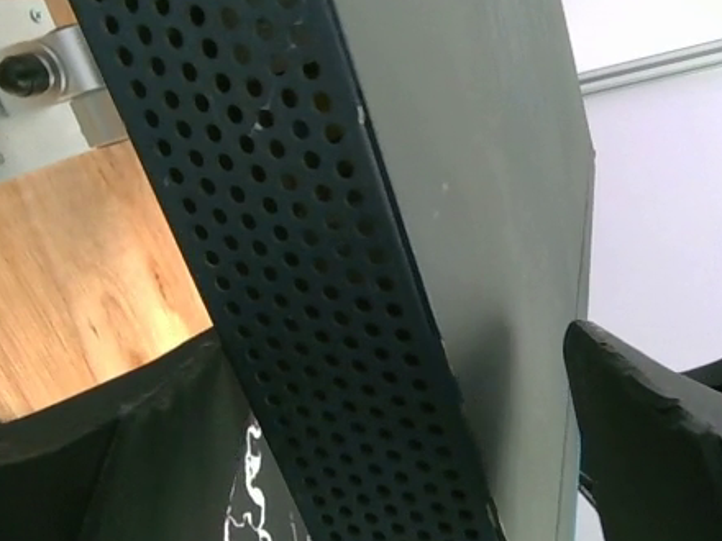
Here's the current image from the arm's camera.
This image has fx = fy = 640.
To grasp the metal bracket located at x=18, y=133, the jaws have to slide left.
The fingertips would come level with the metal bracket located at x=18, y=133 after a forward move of 8.4 inches.
